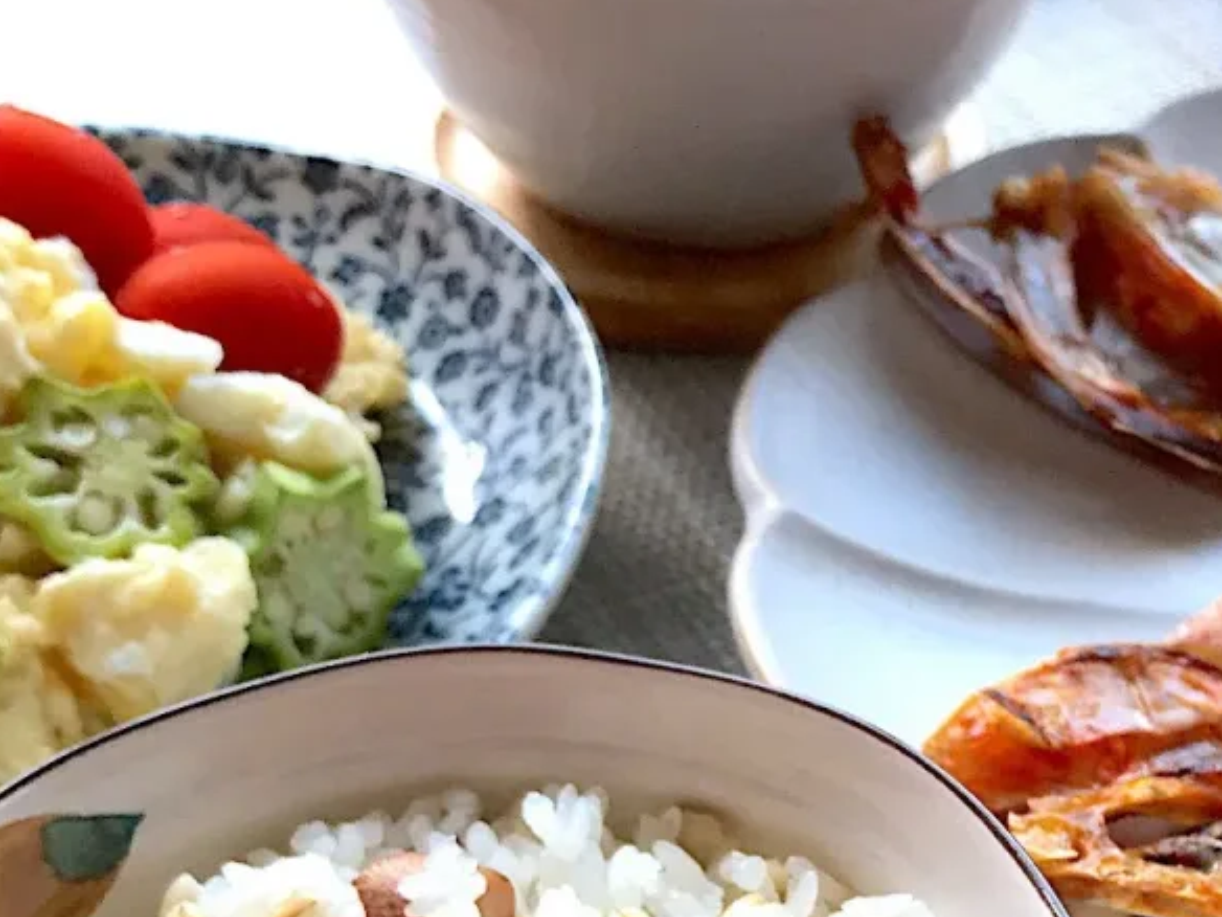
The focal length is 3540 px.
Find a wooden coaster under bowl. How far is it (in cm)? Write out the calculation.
Pixel: (674, 275)
Edge pixels: (444, 174), (863, 271)
Size in the image = √((863 − 444)² + (271 − 174)²) = 430 px
True size ≈ 6.3 cm
Distance = focal length × true size ÷ size in the image = 3540 × 6.3 ÷ 430 = 51.9 cm
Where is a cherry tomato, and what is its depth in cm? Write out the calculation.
Pixel: (243, 308)
Edge pixels: (139, 271), (340, 346)
Size in the image = √((340 − 139)² + (346 − 271)²) = 215 px
True size ≈ 2.7 cm
Distance = focal length × true size ÷ size in the image = 3540 × 2.7 ÷ 215 = 44.5 cm
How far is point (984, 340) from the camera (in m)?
0.49
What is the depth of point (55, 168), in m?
0.45
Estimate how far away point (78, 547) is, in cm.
41.5
